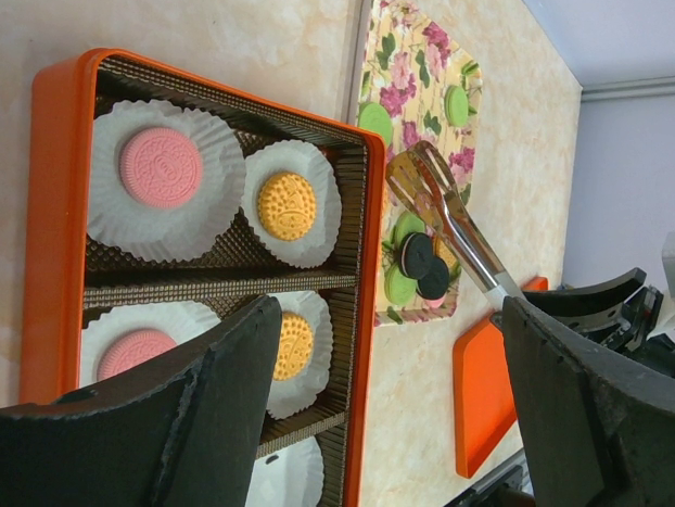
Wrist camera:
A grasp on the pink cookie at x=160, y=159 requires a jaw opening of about 44 mm.
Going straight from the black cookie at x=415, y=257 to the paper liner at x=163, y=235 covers 245 mm.
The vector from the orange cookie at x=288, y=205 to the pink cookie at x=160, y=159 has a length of 93 mm.
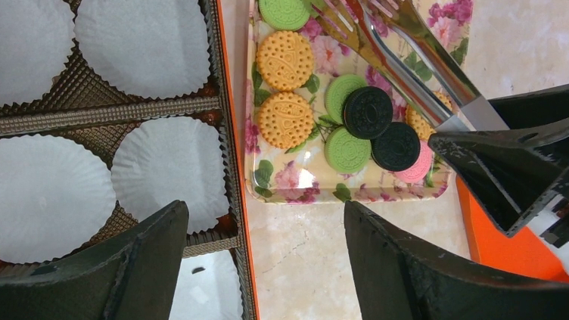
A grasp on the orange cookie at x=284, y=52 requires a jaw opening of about 48 mm.
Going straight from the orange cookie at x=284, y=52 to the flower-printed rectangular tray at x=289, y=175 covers 106 mm.
